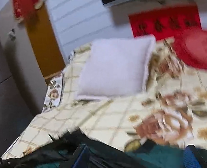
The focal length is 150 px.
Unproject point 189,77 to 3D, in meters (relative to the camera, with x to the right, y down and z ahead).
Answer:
(0.472, -0.051, 0.737)

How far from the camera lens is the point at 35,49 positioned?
1.376 metres

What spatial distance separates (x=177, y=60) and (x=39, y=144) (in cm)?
90.5

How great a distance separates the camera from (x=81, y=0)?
3.499 feet

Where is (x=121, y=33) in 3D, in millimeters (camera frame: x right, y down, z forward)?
(118, -373, 1071)

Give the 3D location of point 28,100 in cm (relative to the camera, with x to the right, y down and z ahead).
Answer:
(-95.1, 17.2, 171.0)

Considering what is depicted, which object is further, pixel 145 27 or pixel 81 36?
pixel 81 36

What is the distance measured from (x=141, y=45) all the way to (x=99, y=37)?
45.0 centimetres

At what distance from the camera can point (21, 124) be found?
4.463 feet

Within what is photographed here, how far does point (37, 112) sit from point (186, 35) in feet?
5.853

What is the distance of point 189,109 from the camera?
0.433 meters

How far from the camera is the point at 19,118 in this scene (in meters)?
1.340

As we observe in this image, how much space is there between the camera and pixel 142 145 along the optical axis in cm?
31.8

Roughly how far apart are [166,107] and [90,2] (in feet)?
3.193

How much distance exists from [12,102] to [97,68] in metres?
1.013

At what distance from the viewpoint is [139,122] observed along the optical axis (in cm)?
47.8

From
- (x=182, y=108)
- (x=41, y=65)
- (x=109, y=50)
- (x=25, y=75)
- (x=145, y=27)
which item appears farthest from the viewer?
(x=25, y=75)

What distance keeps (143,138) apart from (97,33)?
0.936 metres

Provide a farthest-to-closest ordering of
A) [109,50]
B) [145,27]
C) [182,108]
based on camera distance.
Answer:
[145,27], [109,50], [182,108]

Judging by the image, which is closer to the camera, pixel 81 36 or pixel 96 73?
pixel 96 73

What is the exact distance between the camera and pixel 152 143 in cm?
32.0

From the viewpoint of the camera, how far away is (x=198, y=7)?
782 mm

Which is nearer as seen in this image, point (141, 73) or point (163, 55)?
point (141, 73)
